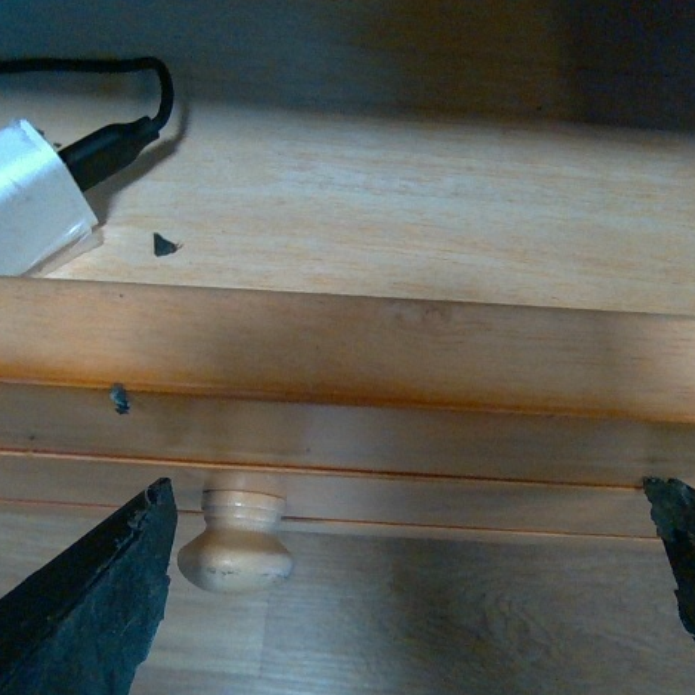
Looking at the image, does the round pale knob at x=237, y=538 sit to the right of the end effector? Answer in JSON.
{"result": false}

